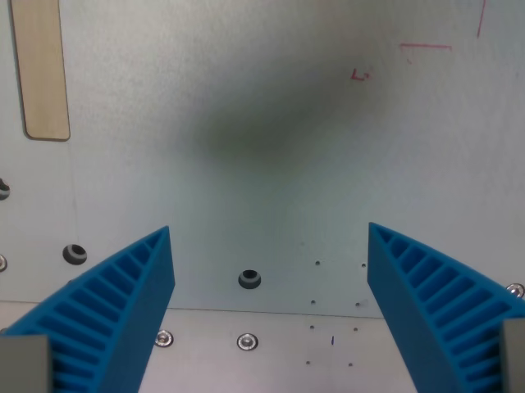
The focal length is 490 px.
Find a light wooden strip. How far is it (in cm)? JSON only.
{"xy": [39, 70], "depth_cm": 25.8}
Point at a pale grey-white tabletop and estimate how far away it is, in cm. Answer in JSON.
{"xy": [270, 187], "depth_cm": 28.9}
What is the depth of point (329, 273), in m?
0.314
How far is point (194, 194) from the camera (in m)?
0.290
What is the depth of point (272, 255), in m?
0.308
